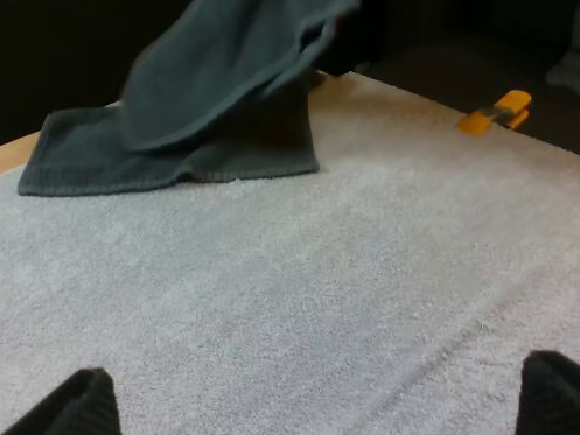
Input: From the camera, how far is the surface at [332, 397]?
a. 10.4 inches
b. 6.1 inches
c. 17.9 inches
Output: c
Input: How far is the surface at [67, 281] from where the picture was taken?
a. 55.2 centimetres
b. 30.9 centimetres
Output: a
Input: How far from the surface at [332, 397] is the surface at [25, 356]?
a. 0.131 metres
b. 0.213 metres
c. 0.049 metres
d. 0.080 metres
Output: b
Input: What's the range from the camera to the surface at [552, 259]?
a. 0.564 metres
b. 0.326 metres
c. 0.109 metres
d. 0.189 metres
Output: a
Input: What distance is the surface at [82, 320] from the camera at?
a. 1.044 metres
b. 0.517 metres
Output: b
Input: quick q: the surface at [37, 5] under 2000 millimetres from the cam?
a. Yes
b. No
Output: a
